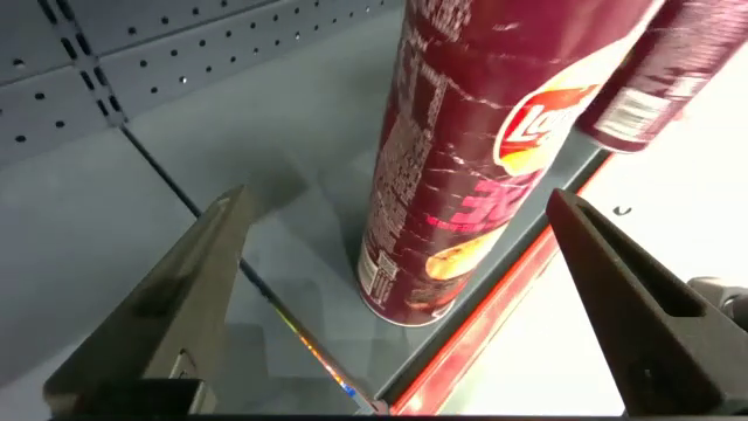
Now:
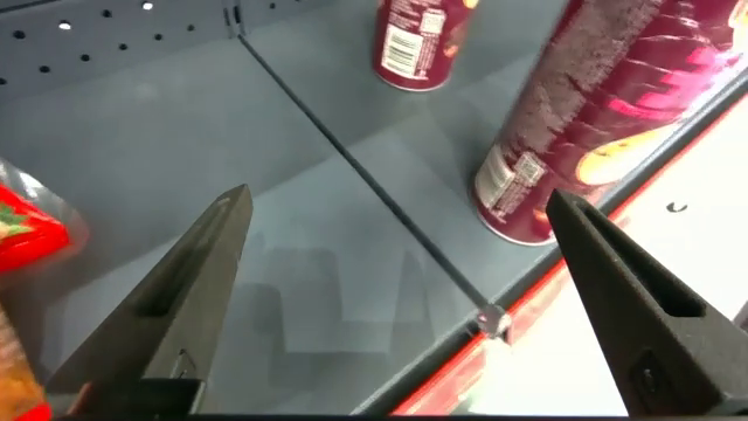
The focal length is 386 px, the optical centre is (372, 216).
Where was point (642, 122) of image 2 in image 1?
[461, 234]
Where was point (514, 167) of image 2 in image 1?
[377, 262]
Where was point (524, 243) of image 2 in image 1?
[409, 326]
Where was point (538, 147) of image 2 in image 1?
[387, 248]
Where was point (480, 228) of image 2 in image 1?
[366, 313]
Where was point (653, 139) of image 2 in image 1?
[482, 242]
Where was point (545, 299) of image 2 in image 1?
[437, 379]
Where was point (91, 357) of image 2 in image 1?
on the gripper
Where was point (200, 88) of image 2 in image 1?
[73, 189]
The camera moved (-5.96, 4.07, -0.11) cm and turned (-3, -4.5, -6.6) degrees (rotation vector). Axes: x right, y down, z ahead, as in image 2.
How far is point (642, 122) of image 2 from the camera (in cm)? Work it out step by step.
Same point in image 1: (461, 234)
Lens distortion: small
Without the rotation = (461, 234) rotated by (3, 4.5, 6.6) degrees = (492, 226)
Parallax in x = 492 - 642 = -150 px
Pixels from centre = 492 - 372 = 120 px
Depth = (focal length * move right - pixels from centre * move ahead) / parallax = (386 * (-5.96) - 120 * (-0.11)) / (-150) = (-2300.56 - (-13.2)) / (-150) = -2287.36 / (-150) = 15.2 cm
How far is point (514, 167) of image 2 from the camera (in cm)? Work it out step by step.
Same point in image 1: (377, 262)
Lens distortion: small
Without the rotation = (377, 262) rotated by (3, 4.5, 6.6) degrees = (403, 244)
Parallax in x = 403 - 514 = -111 px
Pixels from centre = 403 - 372 = 31 px
Depth = (focal length * move right - pixels from centre * move ahead) / parallax = (386 * (-5.96) - 31 * (-0.11)) / (-111) = (-2300.56 - (-3.41)) / (-111) = -2297.15 / (-111) = 20.7 cm
